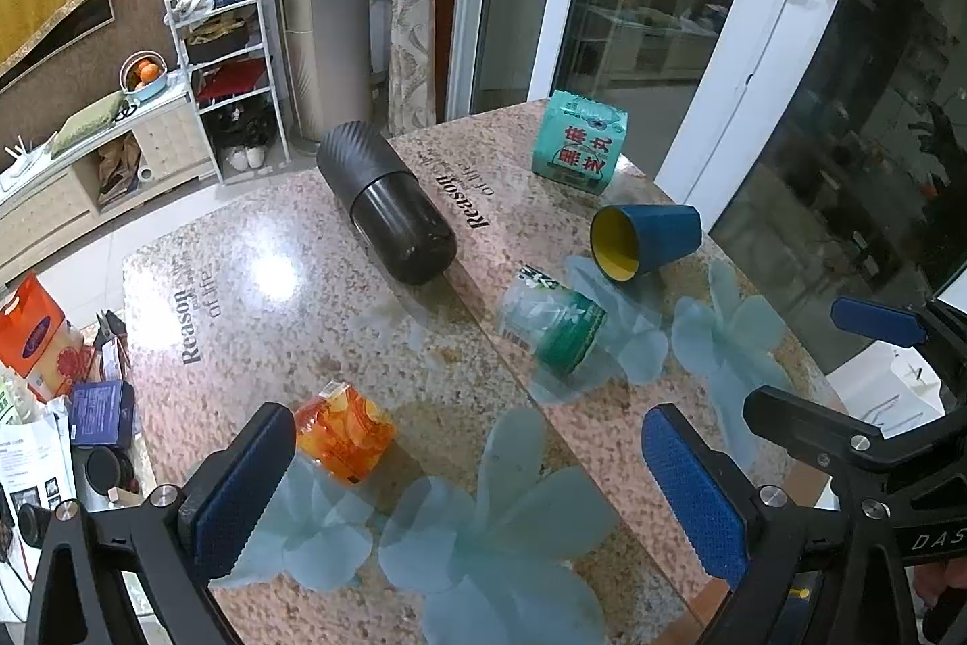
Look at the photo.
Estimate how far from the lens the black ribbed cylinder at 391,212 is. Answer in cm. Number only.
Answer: 34.4
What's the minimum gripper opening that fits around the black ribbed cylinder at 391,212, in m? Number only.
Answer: 0.069
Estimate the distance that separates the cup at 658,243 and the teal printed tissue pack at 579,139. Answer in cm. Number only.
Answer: 14.0
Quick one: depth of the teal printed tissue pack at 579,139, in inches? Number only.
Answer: 16.3
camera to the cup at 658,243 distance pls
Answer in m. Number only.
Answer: 0.364
